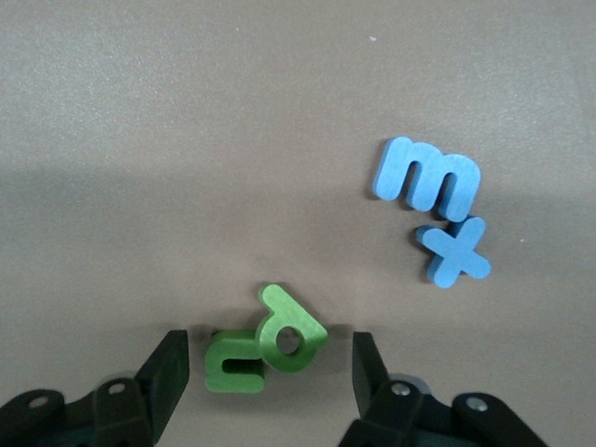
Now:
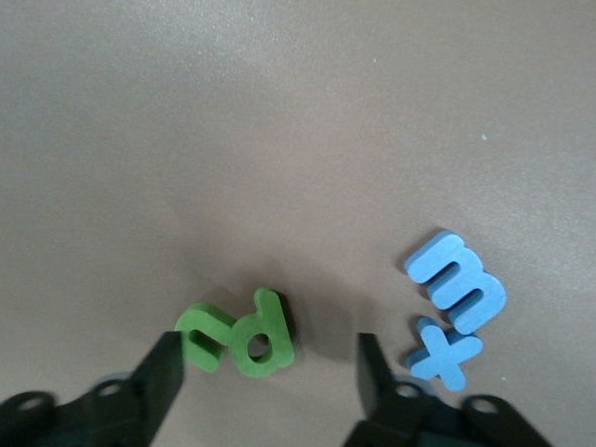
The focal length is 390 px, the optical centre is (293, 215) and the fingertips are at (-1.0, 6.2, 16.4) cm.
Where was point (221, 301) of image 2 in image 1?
[234, 321]
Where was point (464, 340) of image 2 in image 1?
[465, 226]
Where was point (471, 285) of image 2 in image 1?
[440, 173]
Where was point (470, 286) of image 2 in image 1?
[440, 175]
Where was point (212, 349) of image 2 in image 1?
[249, 369]
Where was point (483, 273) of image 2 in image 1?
[444, 156]
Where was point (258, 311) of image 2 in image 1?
[270, 309]
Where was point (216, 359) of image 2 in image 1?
[259, 376]
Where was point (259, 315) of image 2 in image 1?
[273, 312]
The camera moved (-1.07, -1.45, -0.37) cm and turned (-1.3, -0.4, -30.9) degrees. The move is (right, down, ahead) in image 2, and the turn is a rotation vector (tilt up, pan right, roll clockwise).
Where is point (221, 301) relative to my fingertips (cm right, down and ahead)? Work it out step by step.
Same point in image 1: (234, 321)
Lens distortion: small
Corrected for the turn = (234, 321) rotated by (1.3, 0.4, 30.9) degrees = (193, 268)
Shift in y = 268 - 301 = -33 px
Pixels from centre = 268 - 215 = 53 px
Depth = (focal length · move down - pixels from centre · move ahead) / shift = (390 · (-1.45) - 53 · (-0.37)) / (-33) = (-565.5 - (-19.61)) / (-33) = -545.89 / (-33) = 16.5 cm
Right of the camera = (x - centre x) · depth / focal length = (221 - 293) · 16.5 / 390 = -3.0 cm
Down from the camera = (y - centre y) · depth / focal length = (301 - 215) · 16.5 / 390 = 3.6 cm
Offset = (right, down, depth) - fingertips = (-3.0, 3.6, 16.5) - (-1.0, 6.2, 16.4) = (-2.0, -2.6, 0.1) cm
Between the fingers? no
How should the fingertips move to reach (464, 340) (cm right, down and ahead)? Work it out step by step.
Same point in image 1: (465, 226)
Lens distortion: small
Corrected for the turn = (465, 226) rotated by (1.3, 0.4, 30.9) degrees = (440, 305)
Shift in y = 305 - 340 = -35 px
Pixels from centre = 305 - 215 = 90 px
Depth = (focal length · move down - pixels from centre · move ahead) / shift = (390 · (-1.45) - 90 · (-0.37)) / (-35) = (-565.5 - (-33.3)) / (-35) = -532.2 / (-35) = 15.2 cm
Right of the camera = (x - centre x) · depth / focal length = (464 - 293) · 15.2 / 390 = 6.7 cm
Down from the camera = (y - centre y) · depth / focal length = (340 - 215) · 15.2 / 390 = 4.9 cm
Offset = (right, down, depth) - fingertips = (6.7, 4.9, 15.2) - (-1.0, 6.2, 16.4) = (7.7, -1.3, -1.2) cm
Between the fingers? no
